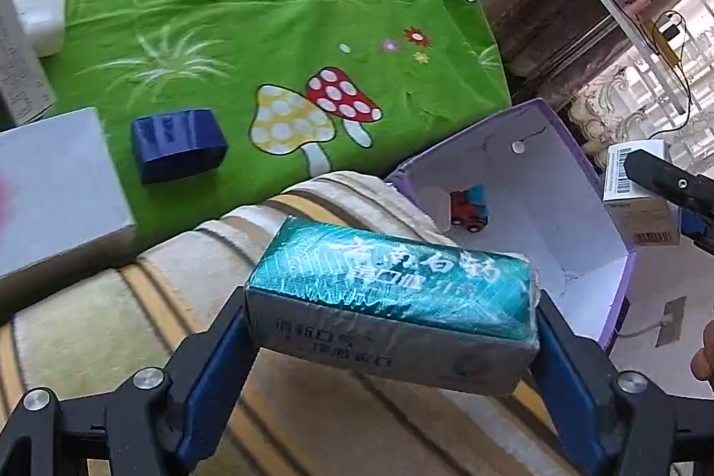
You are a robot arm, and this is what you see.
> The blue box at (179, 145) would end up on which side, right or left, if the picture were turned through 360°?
left
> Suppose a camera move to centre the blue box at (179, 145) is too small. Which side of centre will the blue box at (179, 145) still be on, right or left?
left
